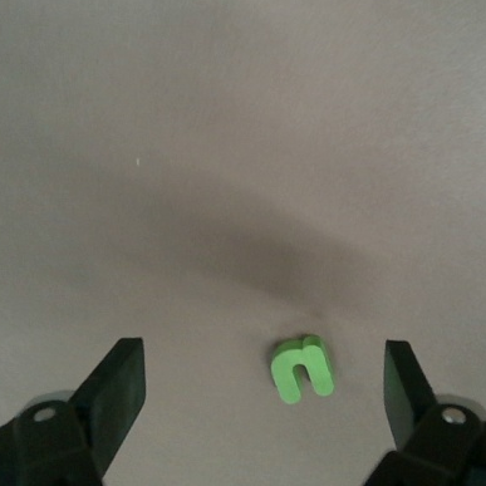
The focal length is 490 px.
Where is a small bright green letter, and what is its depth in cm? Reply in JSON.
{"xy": [308, 351], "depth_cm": 19.4}
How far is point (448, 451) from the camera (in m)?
0.10
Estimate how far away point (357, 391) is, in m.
0.20
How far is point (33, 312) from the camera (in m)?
0.20
